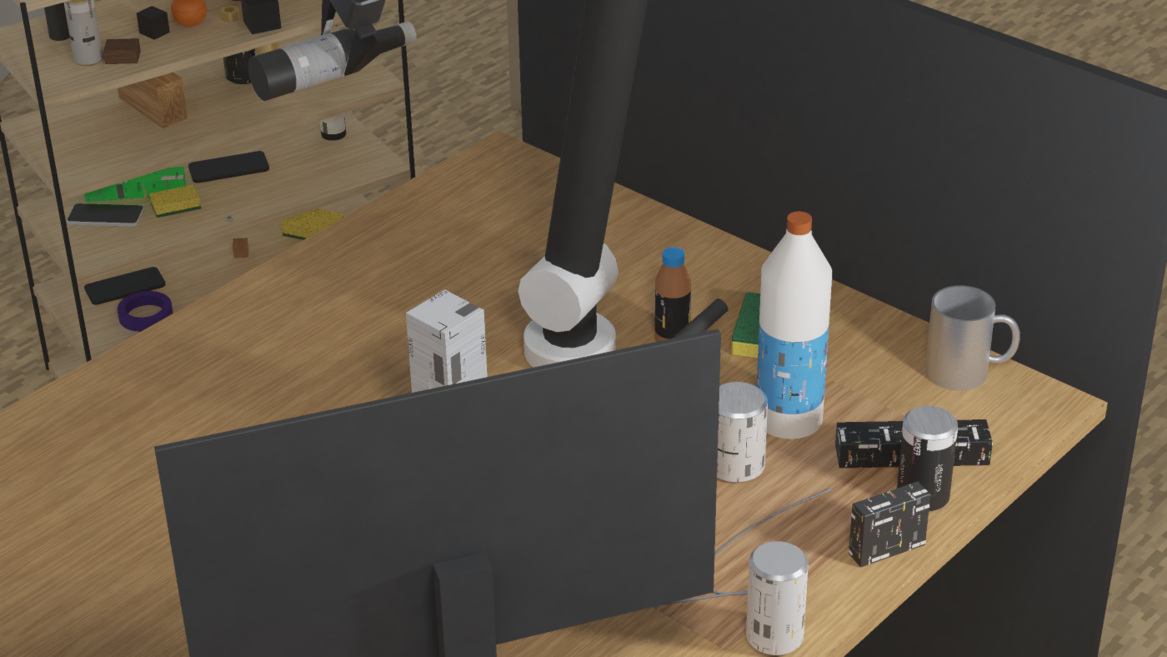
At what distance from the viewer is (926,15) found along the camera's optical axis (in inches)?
110.37

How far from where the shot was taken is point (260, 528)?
2.050m

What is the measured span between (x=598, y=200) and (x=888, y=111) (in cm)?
47.3

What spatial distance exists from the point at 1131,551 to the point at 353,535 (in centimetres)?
221.5

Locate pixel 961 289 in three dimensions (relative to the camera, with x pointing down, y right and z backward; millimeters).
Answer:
(-52, 504, -2831)

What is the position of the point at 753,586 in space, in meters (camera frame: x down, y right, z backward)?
(0.290, 0.191, -2.381)

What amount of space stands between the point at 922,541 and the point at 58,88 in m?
1.944

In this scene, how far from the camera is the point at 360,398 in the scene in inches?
111.61

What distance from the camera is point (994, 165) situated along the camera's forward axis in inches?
111.85

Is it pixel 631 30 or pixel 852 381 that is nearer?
pixel 631 30

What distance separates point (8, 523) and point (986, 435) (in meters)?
1.230

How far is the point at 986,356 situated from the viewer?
281.6 centimetres

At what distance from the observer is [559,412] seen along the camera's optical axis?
209.0 centimetres

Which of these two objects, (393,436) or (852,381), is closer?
(393,436)

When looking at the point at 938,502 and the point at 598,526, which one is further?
the point at 938,502

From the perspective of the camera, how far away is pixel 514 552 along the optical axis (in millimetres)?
2175

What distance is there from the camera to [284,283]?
120.41 inches
